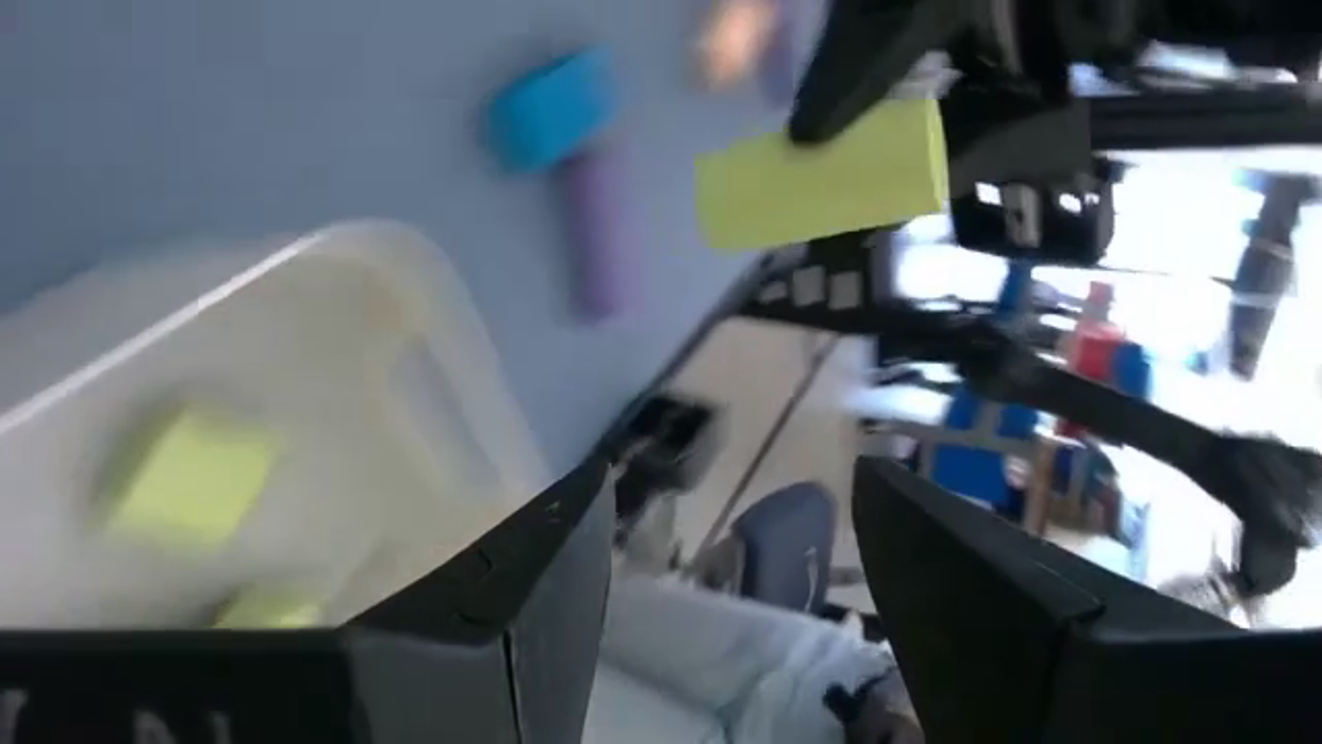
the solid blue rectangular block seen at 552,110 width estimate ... 3.2 cm
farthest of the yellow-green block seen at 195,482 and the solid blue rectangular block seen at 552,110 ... The solid blue rectangular block
